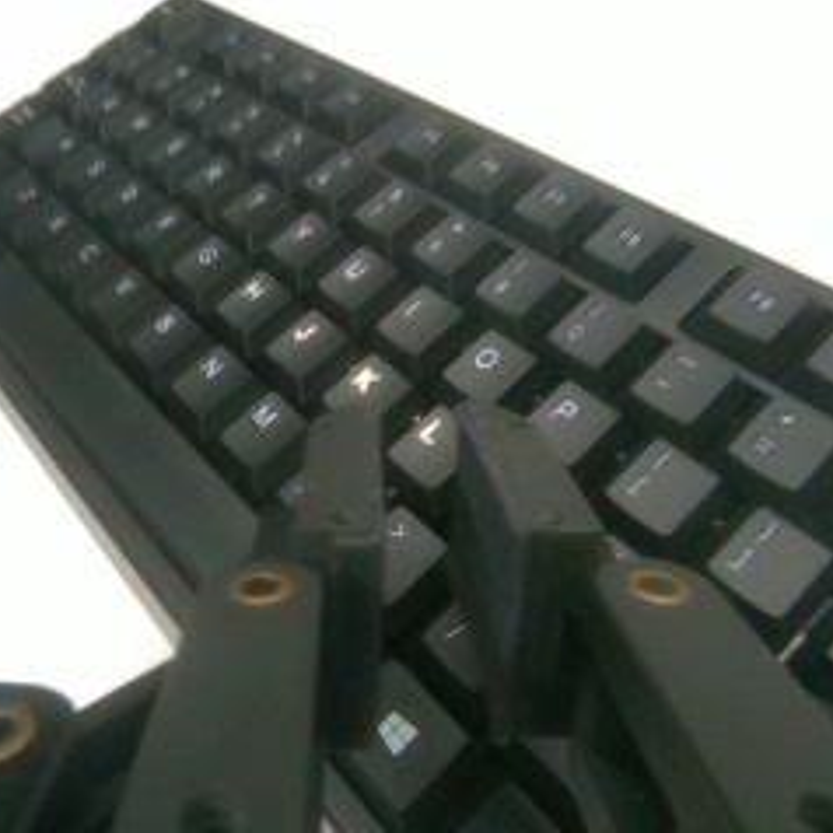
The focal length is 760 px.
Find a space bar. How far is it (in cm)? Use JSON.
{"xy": [183, 502], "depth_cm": 14.6}
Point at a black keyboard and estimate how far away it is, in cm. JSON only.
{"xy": [229, 246], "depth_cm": 18.6}
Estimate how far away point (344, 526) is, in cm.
7.3
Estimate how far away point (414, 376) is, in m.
0.150
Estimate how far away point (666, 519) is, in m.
0.120
